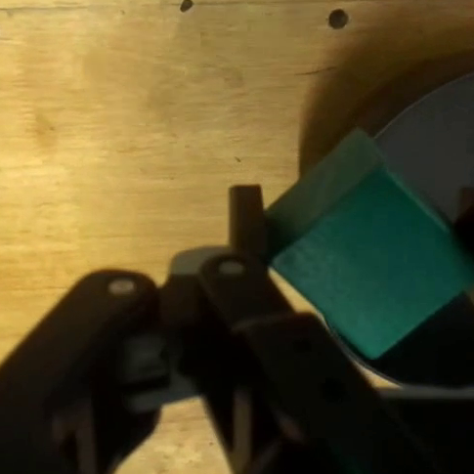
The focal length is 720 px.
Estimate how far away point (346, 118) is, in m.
0.35
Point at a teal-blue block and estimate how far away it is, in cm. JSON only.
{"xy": [372, 258], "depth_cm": 14.8}
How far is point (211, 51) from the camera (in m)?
0.33
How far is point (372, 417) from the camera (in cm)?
8.0
